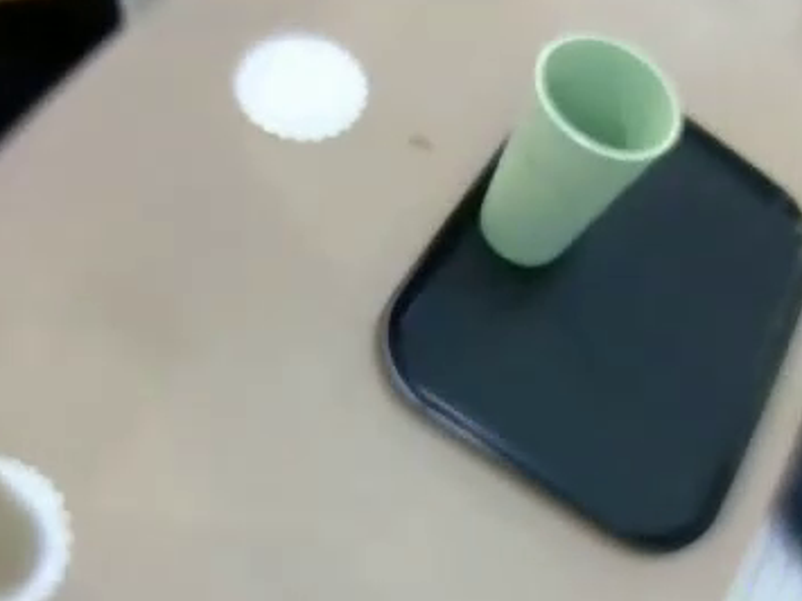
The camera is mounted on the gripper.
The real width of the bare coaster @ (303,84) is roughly 4.1 inches.
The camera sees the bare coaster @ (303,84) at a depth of 23.2 inches.
